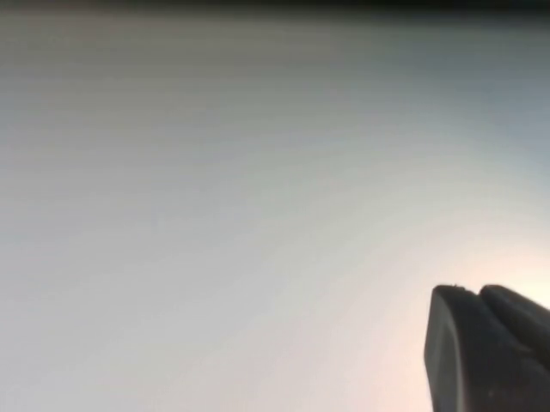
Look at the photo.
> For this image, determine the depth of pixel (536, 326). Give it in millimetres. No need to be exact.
around 95 mm
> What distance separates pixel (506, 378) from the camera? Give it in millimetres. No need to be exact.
around 80 mm
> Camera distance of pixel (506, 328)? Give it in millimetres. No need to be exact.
around 95 mm
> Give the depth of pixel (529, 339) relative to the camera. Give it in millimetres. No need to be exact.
around 92 mm
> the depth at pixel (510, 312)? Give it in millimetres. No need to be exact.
around 100 mm
